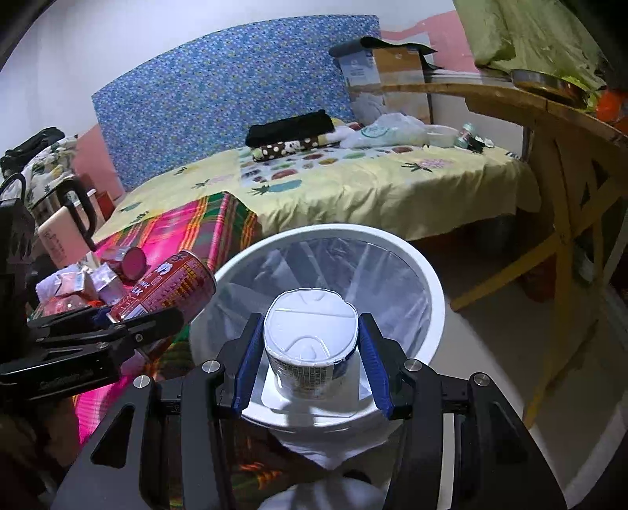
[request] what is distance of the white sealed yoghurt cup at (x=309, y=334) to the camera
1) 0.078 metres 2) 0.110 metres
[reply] 2
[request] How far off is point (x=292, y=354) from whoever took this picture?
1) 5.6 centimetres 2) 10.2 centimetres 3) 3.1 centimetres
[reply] 2
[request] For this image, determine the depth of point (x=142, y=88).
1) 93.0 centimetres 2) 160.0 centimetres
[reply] 1
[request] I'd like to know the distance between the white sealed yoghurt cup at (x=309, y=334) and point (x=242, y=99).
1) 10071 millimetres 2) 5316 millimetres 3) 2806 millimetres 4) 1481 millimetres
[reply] 4
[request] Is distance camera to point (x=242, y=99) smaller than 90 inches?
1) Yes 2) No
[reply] 1
